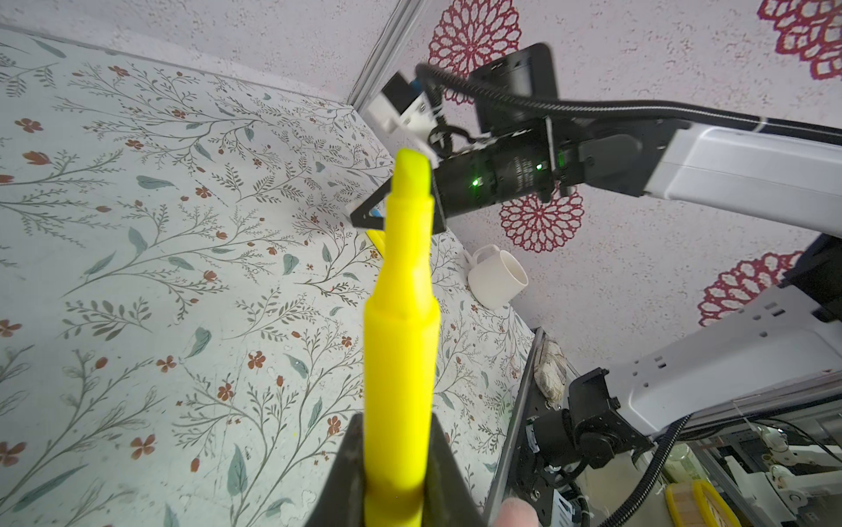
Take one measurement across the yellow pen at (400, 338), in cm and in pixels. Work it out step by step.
Real span: about 1.5 cm
Edge pixels: (363, 337), (437, 339)
Span in the image = sqrt((437 - 363)^2 + (339 - 337)^2) = 74 px
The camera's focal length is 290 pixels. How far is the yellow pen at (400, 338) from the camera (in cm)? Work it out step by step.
Depth = focal length * real span / span in the image = 290 * 1.5 / 74 = 5.9 cm
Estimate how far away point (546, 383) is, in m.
0.54
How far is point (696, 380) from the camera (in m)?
0.30
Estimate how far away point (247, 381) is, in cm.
26.0
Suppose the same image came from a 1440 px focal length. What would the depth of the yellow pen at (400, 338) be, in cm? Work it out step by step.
Depth = focal length * real span / span in the image = 1440 * 1.5 / 74 = 29.2 cm
